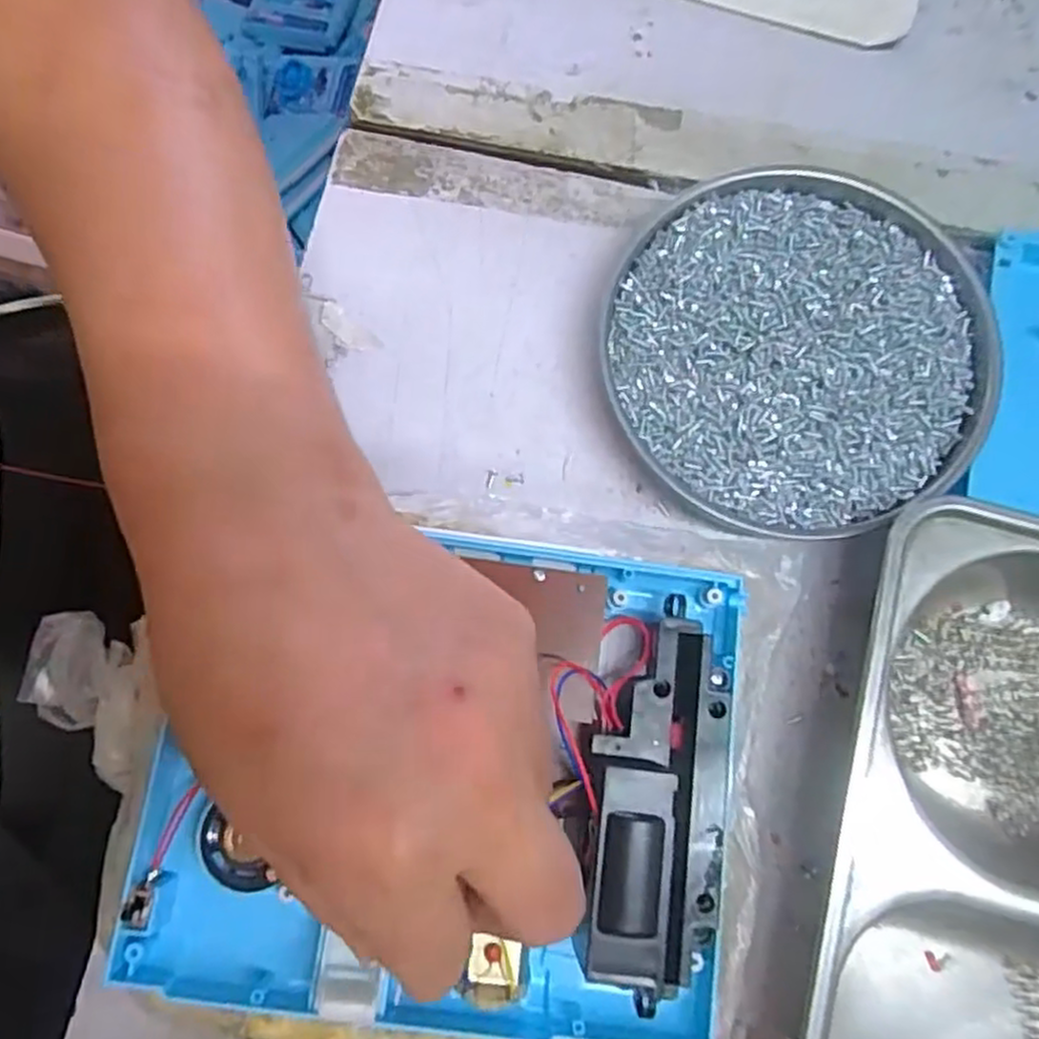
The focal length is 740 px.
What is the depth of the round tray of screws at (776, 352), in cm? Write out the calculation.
Edges: (598, 357), (1003, 357)
Physical size ≈ 14.7 cm
Size in pixels = 1003 - 598 = 405 px
Distance from the camera = focal length · physical size / size in pixels = 740 · 14.7 / 405 = 26.9 cm
